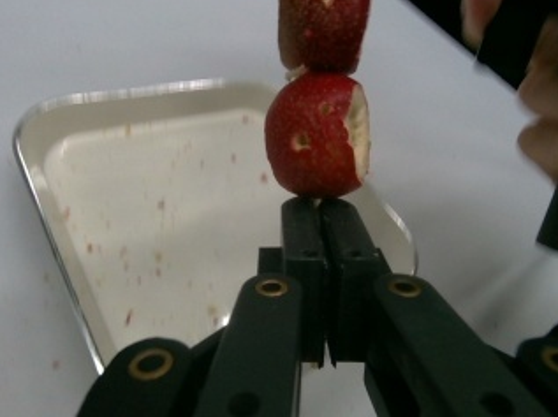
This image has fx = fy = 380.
open gripper how much for the fruit seen at (317, 134)? Answer: 2.5 centimetres
nearer the camera? the fruit seen at (317, 134) or the tray Answer: the fruit
